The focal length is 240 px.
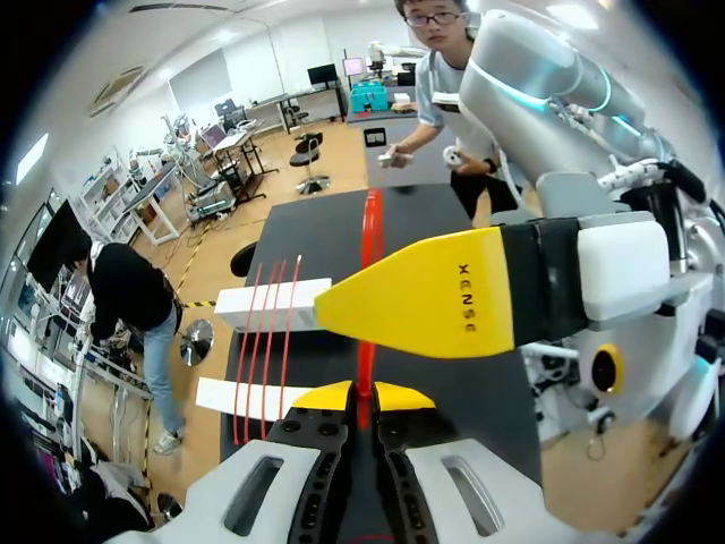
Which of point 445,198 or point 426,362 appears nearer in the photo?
point 426,362

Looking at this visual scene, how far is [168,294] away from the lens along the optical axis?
1.032 m

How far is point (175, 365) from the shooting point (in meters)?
1.334

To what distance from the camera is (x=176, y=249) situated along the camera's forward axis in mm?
2172

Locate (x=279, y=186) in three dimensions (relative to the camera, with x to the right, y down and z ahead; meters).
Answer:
(-1.050, -1.115, 2.563)

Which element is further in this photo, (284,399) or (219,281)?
(219,281)

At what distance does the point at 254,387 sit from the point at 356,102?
6.290 ft

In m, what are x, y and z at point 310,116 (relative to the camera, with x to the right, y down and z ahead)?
(-1.115, -3.224, 3.820)

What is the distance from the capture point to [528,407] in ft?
1.181

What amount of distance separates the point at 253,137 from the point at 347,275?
524.0cm

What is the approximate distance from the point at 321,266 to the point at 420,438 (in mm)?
611

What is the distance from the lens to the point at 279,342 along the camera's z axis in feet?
1.713

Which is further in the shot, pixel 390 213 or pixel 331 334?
pixel 390 213

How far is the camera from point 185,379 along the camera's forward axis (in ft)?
4.161

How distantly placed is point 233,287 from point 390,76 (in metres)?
3.879

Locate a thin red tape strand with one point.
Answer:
(372, 236)

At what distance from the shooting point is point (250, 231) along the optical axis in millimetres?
2099

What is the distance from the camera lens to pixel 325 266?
2.112ft
